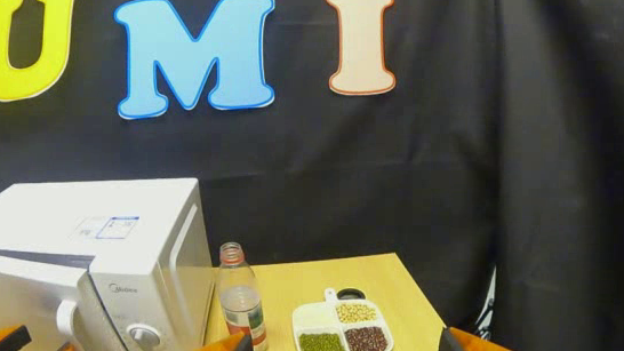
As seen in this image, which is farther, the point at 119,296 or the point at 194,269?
the point at 194,269

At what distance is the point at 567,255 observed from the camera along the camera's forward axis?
0.59m

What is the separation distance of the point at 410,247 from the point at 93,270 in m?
0.74

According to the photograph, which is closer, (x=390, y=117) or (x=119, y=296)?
(x=119, y=296)

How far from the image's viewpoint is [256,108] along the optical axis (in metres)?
0.74

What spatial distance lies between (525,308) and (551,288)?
0.09 meters

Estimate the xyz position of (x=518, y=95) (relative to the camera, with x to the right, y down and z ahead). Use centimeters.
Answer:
(43.2, -19.7, 66.7)

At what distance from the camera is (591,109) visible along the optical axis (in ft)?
1.72

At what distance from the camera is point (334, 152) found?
79.5 centimetres

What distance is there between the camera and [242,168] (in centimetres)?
76.9

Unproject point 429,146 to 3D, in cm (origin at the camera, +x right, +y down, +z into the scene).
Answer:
(27.3, -7.7, 82.1)

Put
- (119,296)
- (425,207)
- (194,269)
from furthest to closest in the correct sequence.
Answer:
(425,207) → (194,269) → (119,296)

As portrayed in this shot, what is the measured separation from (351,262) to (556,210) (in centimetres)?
44.5

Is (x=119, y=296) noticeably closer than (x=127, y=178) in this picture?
Yes

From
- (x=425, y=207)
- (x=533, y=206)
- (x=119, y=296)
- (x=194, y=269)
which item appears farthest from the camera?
(x=425, y=207)

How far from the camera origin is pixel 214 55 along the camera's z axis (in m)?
0.70

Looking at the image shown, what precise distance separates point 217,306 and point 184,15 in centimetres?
65.0

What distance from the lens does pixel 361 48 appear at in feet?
2.45

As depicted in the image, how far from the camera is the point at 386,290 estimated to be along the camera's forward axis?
25.15 inches

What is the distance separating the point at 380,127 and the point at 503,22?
40.9 centimetres

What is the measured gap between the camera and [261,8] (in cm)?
68.7

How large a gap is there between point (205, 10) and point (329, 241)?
647 millimetres

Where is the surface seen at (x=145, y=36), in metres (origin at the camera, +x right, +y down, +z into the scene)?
(-0.349, -0.328, 0.653)
